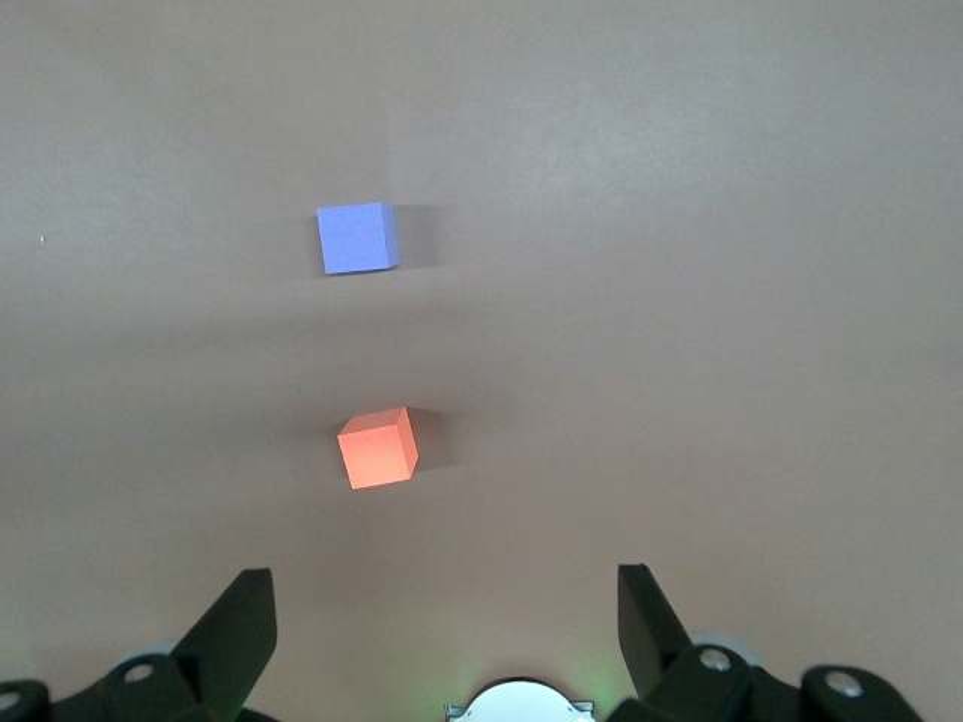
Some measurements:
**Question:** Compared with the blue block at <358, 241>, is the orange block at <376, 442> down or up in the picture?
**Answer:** down

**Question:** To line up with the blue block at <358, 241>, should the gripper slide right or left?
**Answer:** left

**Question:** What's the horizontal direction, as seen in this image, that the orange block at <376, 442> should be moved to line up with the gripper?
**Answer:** right

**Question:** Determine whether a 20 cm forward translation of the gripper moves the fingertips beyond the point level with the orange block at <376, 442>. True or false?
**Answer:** False.

